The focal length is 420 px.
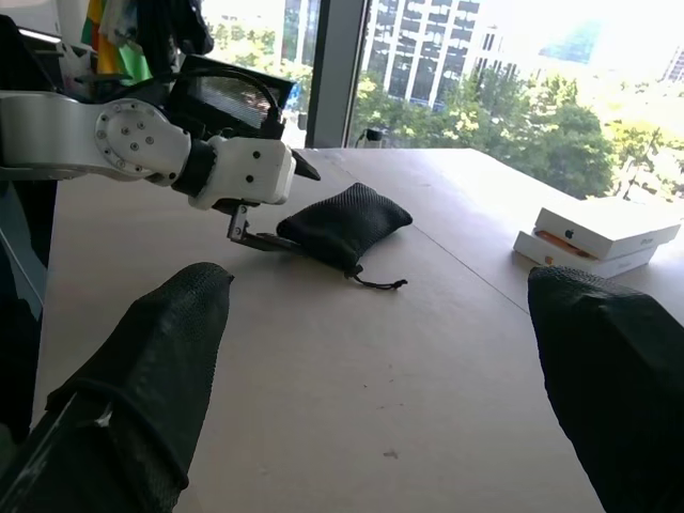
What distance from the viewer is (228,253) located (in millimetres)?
425

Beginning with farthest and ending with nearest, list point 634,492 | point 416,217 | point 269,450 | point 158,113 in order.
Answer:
point 416,217 → point 158,113 → point 269,450 → point 634,492

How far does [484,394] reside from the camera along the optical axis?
0.990ft

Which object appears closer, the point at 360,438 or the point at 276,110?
the point at 360,438

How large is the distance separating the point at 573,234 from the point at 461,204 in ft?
0.613

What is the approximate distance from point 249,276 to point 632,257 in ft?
1.462

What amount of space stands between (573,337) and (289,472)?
19.6 centimetres

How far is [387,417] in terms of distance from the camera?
0.894ft

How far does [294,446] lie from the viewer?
245mm

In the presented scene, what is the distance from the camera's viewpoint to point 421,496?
0.228 m

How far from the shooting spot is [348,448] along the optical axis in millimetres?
249

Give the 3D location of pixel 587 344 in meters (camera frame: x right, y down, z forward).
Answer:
(0.044, 0.015, 0.074)

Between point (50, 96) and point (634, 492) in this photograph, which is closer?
point (634, 492)

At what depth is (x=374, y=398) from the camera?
0.939 ft

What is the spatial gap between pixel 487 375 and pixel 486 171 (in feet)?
1.956

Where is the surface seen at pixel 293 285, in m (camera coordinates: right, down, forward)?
(-0.040, 0.025, 0.393)

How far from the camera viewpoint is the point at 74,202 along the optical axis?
1.523 feet

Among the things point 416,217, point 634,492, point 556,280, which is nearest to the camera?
point 634,492

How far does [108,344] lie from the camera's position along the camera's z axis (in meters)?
0.066

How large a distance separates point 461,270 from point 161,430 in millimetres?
434

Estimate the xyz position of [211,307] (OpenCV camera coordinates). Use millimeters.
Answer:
(-26, 10, 88)

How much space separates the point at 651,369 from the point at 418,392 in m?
0.246

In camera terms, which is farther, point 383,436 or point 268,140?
point 268,140
